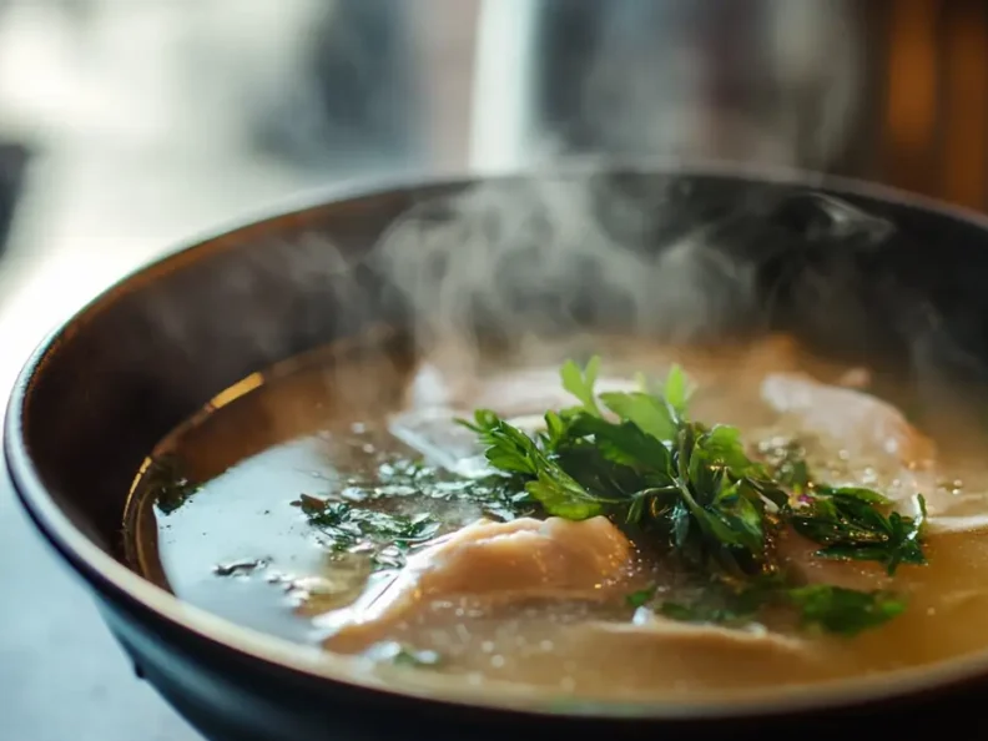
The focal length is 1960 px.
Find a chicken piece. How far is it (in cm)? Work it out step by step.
Position in the image: (489, 571)
Edges: (321, 625), (625, 538)
Apparent span = sqrt((625 - 321)^2 + (625 - 538)^2) = 316 px
Actual span: about 4.3 cm
Depth = focal length * actual span / apparent span = 1960 * 4.3 / 316 = 26.7 cm
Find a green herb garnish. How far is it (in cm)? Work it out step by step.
Position in the image: (699, 499)
Edges: (477, 412), (921, 561)
Apparent span = sqrt((921 - 477)^2 + (561 - 412)^2) = 468 px
Actual span: about 6.8 cm
Depth = focal length * actual span / apparent span = 1960 * 6.8 / 468 = 28.5 cm
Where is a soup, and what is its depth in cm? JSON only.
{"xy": [624, 514], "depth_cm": 28.1}
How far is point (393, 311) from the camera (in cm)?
35.4
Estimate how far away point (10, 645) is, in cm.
30.1
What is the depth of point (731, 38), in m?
0.414
